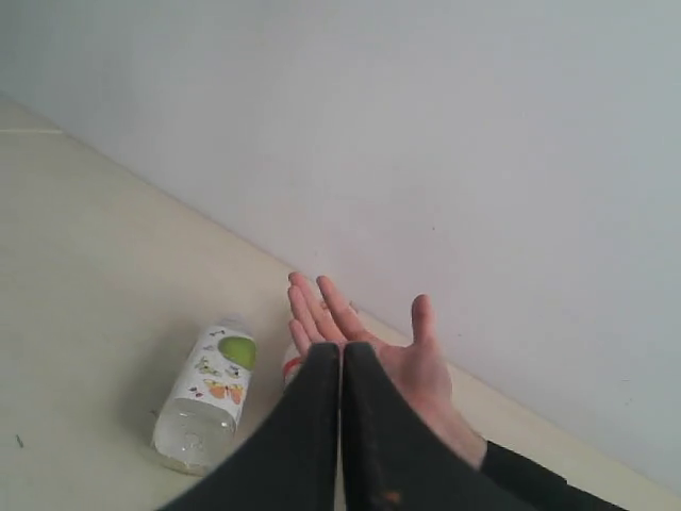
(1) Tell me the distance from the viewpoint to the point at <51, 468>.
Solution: 39.3 centimeters
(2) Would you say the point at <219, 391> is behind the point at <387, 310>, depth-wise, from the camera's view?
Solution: nope
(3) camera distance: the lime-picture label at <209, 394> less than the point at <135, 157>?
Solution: yep
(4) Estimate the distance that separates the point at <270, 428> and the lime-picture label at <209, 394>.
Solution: 37.2 centimeters
